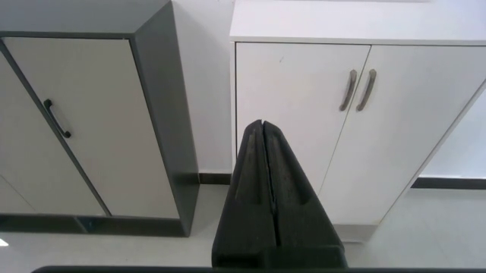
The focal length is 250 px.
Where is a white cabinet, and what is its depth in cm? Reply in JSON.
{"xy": [304, 98], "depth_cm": 41.9}
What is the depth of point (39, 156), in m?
0.535
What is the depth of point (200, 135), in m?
0.766
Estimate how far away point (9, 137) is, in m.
0.501
